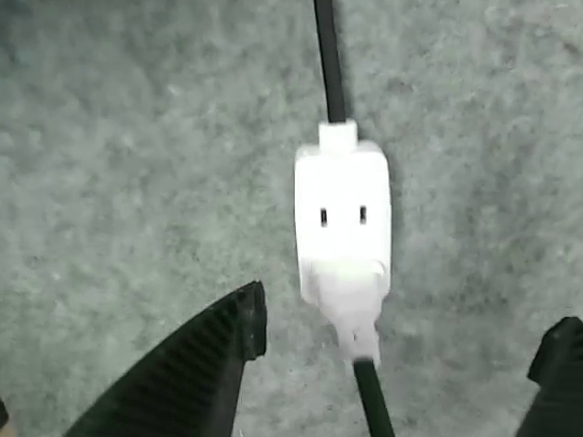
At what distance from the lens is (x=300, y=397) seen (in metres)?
0.201

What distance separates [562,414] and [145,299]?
0.142 metres

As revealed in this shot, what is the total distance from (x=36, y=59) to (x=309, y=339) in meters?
0.132

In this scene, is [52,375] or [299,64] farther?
[52,375]

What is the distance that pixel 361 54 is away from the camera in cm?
14.6

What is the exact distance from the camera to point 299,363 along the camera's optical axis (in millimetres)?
194

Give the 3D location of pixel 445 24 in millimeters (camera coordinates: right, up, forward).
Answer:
(46, 58, 143)

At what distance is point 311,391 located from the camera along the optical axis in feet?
0.653

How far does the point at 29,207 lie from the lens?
168mm

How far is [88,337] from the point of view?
189 millimetres

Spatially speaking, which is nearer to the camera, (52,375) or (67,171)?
(67,171)

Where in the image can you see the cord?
[329,52]

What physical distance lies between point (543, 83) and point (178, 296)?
144 millimetres

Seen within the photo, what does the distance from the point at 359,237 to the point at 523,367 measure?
0.332ft

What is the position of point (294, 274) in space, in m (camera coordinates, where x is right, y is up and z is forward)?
(0.001, -0.020, 0.177)

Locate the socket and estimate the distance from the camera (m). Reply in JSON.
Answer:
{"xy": [344, 194], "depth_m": 0.144}

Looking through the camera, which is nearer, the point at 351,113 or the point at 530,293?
the point at 351,113

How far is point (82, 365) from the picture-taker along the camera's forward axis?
7.64 inches

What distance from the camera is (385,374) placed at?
195 millimetres
